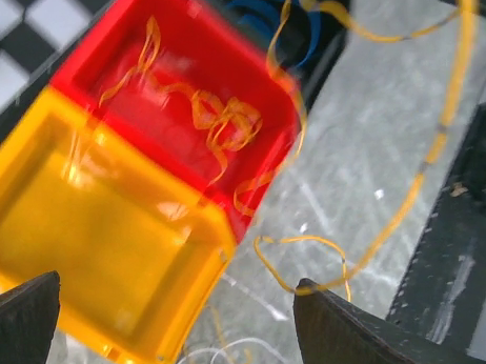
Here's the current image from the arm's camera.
Question: What's the remaining forward stroke to the black bin located at (304, 24)?
A: 179.3cm
B: 33.8cm
C: 102.8cm
D: 58.9cm
Answer: B: 33.8cm

Question: How much space is there between your fingertips and the red bin located at (204, 114)?
A: 120.2cm
B: 25.6cm
C: 11.8cm
D: 55.5cm
Answer: B: 25.6cm

Question: How far do I shift left or right to line up with the black bin located at (304, 24)?
A: left: 11.2cm
B: right: 11.2cm
Answer: B: right: 11.2cm

